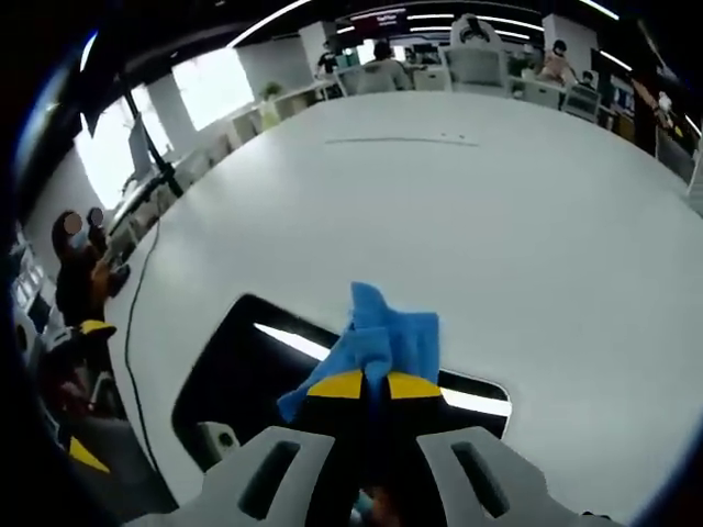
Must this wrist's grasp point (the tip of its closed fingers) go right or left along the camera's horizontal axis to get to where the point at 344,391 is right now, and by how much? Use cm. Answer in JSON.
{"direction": "left", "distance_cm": 1.9}

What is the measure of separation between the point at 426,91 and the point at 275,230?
842 millimetres

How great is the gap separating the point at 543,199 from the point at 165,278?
529 mm

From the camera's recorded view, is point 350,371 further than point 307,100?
No

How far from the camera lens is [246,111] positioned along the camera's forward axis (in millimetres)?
3074

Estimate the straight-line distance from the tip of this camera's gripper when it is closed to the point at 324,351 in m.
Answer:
0.042

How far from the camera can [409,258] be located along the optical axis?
0.188 m

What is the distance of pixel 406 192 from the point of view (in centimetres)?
24.5

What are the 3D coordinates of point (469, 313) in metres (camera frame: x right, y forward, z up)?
(0.074, 0.146, -0.031)

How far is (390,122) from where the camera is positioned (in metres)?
0.434

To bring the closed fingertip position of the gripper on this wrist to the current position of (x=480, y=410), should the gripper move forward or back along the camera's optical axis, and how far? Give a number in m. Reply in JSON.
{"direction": "back", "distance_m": 0.026}

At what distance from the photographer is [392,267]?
185mm

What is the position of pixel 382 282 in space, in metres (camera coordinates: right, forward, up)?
(0.015, 0.178, -0.010)

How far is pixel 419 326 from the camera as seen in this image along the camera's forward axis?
0.416 feet

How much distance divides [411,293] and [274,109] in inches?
151.17

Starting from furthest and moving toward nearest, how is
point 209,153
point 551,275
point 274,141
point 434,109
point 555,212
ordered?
point 209,153
point 274,141
point 434,109
point 555,212
point 551,275

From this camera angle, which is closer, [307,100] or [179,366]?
[179,366]

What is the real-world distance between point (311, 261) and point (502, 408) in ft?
0.626

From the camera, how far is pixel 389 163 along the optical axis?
301 mm

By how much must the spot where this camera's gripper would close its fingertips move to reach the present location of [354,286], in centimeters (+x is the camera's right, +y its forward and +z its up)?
(-1.7, 1.4, 4.5)

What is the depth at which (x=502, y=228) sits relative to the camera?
18.6 cm

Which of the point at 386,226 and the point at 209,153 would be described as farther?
the point at 209,153

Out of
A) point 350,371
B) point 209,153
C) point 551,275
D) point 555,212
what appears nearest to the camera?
point 350,371

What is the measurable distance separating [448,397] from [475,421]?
0.073 ft

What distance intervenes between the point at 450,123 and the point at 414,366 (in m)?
0.467

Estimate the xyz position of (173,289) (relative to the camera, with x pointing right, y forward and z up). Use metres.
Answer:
(-0.262, 0.239, -0.028)

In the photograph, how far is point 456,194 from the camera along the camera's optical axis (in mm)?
228
